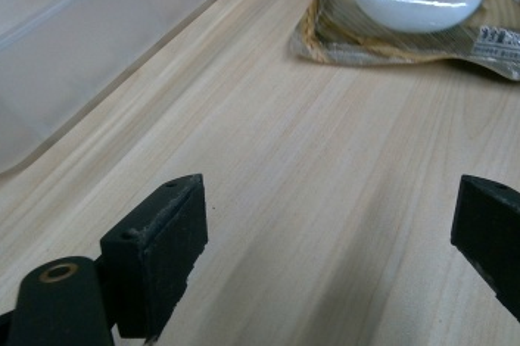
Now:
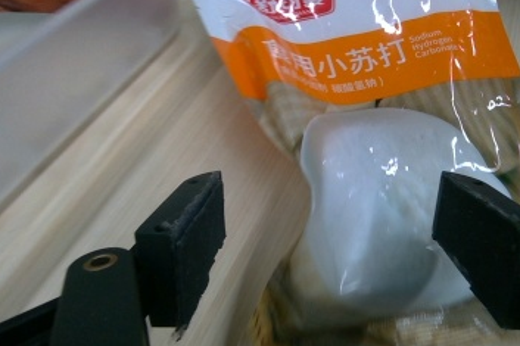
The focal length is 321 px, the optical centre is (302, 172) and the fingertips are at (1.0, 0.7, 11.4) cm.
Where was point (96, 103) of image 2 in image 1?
[199, 3]
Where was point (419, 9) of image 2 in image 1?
out of view
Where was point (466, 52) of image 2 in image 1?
out of view
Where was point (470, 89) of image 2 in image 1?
out of view
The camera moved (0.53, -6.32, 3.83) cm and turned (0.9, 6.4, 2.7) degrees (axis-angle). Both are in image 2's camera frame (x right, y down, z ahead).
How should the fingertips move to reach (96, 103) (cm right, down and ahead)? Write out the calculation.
Same point in image 1: (199, 3)
Lens distortion: small
Corrected for the turn = (199, 3) rotated by (-0.9, -6.4, -2.7) degrees = (151, 8)
Shift in y = 8 − 103 = -95 px
Pixels from centre = 8 − 172 = -164 px
Depth = (focal length × move down − pixels from centre × move ahead) / shift = (321 × (-6.32) − (-164) × 3.83) / (-95) = (-2028.72 − (-628.12)) / (-95) = -1400.6 / (-95) = 14.7 cm
Right of the camera = (x − centre x) × depth / focal length = (96 − 302) × 14.7 / 321 = -9.4 cm
Down from the camera = (y − centre y) × depth / focal length = (103 − 172) × 14.7 / 321 = -3.2 cm
Offset = (right, down, depth) − fingertips = (-9.4, -3.2, 14.7) − (1.0, 0.7, 11.4) = (-10.4, -3.9, 3.3) cm
Between the fingers? no
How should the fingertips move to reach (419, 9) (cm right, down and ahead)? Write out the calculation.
Same point in image 1: out of view, so can't triangulate
Depth ≈ 15.3 cm
Right of the camera = (x − centre x) × depth / focal length = (419 − 302) × 15.3 / 321 = 5.6 cm
Down from the camera = (y − centre y) × depth / focal length = (9 − 172) × 15.3 / 321 = -7.8 cm
Offset = (right, down, depth) − fingertips = (5.6, -7.8, 15.3) − (1.0, 0.7, 11.4) = (4.6, -8.5, 3.9) cm
Between the fingers? no
